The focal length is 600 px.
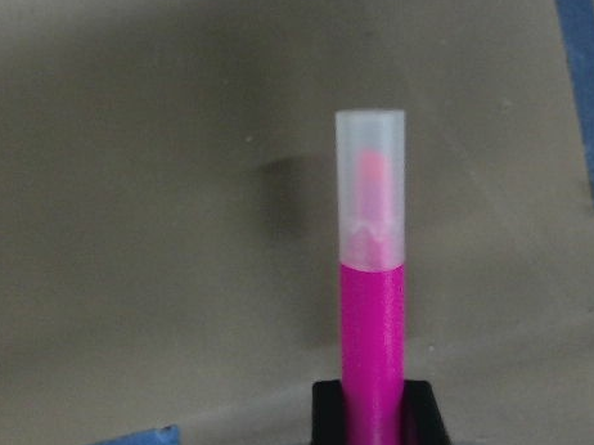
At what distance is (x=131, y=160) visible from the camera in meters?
0.16

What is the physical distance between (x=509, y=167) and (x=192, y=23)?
9.4 cm

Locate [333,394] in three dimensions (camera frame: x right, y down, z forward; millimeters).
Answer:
(9, 43, 150)

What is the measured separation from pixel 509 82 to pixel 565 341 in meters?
0.08

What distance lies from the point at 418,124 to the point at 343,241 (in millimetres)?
41

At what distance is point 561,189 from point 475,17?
0.05m

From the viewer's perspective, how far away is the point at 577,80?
0.16m

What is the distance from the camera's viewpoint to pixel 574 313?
6.69 inches

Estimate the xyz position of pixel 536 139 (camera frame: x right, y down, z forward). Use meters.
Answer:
(0.066, -0.023, 0.160)

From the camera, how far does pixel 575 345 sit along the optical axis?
0.564ft

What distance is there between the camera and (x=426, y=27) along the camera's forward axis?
155mm

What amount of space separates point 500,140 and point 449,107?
1.7 cm

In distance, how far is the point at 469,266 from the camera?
16.8 cm

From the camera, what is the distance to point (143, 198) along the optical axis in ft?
0.54

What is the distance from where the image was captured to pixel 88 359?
0.572 ft

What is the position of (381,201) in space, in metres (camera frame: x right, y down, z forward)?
(0.020, -0.005, 0.140)

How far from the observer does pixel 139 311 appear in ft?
0.56

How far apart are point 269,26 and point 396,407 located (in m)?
0.10
